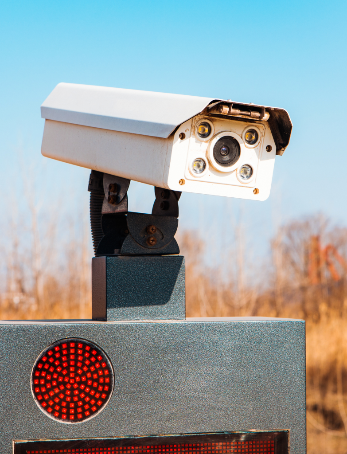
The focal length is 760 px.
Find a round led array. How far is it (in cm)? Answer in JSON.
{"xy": [72, 380], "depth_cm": 99.3}
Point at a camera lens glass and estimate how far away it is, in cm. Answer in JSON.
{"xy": [227, 151], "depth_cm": 97.4}
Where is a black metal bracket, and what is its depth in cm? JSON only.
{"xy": [130, 224], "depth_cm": 107.4}
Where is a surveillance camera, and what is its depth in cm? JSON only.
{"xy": [168, 139], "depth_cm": 94.2}
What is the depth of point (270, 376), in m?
1.025
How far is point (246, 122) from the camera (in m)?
0.982
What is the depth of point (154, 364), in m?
1.003
